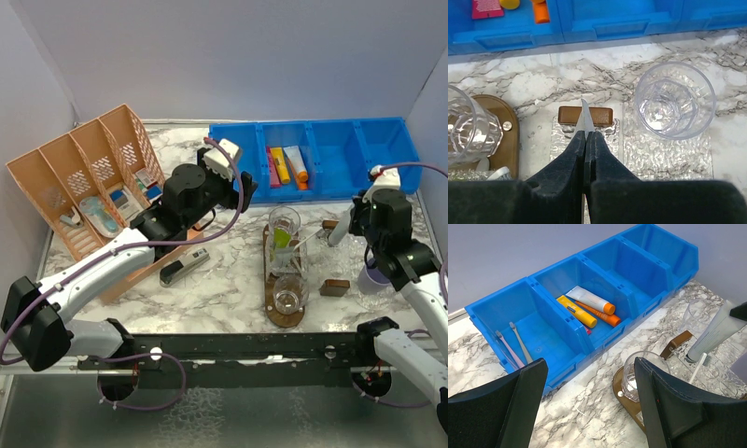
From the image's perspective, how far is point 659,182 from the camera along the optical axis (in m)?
0.035

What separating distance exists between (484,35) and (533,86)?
0.091m

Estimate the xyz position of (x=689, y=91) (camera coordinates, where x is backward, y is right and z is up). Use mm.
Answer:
(-345, 127, 29)

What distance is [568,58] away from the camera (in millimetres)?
367

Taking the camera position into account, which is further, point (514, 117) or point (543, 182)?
point (514, 117)

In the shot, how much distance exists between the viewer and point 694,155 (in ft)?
1.103

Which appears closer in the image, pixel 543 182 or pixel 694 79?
pixel 543 182

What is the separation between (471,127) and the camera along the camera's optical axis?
319 mm

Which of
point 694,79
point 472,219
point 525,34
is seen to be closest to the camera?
point 472,219

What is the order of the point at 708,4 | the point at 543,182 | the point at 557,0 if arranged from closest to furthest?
the point at 543,182
the point at 557,0
the point at 708,4

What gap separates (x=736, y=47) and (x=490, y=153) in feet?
1.213

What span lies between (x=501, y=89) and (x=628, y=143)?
19.5cm

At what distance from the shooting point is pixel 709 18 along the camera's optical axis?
317mm

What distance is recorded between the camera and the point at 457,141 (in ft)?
1.033

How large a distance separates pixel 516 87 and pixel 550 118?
6.7cm

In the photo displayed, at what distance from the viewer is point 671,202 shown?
1.30 inches

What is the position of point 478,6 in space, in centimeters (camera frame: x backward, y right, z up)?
(-36.9, -17.8, 15.8)

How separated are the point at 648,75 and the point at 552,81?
5.39 inches

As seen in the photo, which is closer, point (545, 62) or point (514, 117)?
point (514, 117)

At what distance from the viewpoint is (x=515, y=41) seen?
333 mm

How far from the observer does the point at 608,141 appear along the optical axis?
0.342 m

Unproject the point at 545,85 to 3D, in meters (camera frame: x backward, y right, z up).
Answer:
(-0.360, -0.074, 0.038)

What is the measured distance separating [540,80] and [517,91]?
0.037 metres
